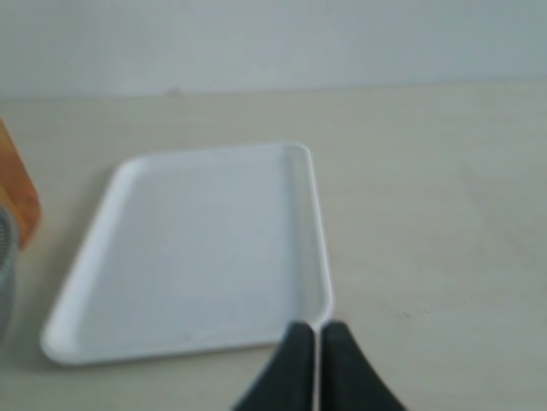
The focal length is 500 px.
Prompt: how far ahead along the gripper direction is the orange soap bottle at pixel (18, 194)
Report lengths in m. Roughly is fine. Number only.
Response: 0.30

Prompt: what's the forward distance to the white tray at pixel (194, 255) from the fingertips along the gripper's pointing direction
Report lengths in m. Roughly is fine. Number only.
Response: 0.27

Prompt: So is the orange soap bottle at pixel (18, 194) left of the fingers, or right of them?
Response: left

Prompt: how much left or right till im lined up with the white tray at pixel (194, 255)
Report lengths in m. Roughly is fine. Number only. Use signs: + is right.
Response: -0.10

